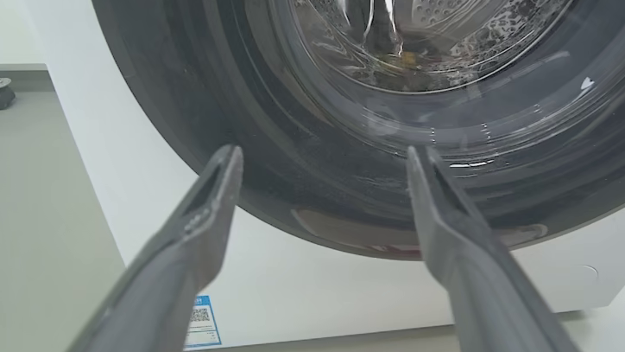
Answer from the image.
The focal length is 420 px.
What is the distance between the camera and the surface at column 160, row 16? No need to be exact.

Looks like 23 centimetres.

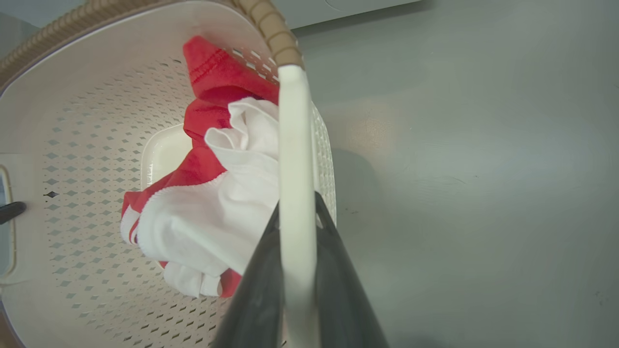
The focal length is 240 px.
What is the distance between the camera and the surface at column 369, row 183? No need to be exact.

Looks like 20 centimetres.

